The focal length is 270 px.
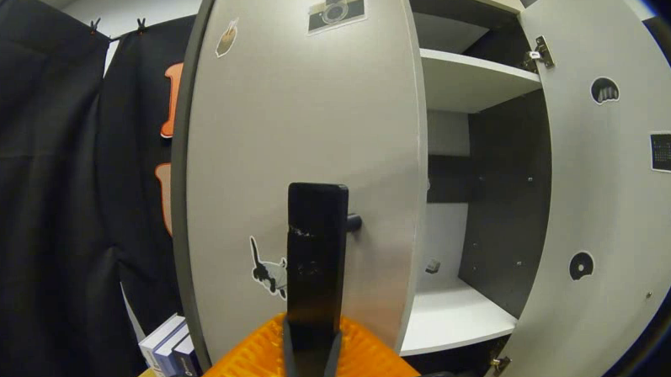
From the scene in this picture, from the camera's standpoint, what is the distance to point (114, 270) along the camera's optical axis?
171mm

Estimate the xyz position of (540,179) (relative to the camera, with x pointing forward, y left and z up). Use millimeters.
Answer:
(95, -93, 4)

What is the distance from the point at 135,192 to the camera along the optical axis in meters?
0.170

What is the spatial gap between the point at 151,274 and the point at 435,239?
0.733 ft

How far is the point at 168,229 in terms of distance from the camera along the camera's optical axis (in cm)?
17.4

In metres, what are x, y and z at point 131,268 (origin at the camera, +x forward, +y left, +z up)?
(0.173, 0.173, -0.081)

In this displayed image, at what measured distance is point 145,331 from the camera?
0.579 feet

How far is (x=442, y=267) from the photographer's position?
0.173 m

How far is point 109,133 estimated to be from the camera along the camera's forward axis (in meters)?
0.164

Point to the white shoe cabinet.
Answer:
(471, 81)

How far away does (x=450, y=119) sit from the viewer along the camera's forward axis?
0.168 m

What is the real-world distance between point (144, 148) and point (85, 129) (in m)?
0.083

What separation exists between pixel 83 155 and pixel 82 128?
1.15 inches

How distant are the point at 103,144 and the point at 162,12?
0.153 m

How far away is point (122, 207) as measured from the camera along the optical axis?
170 mm
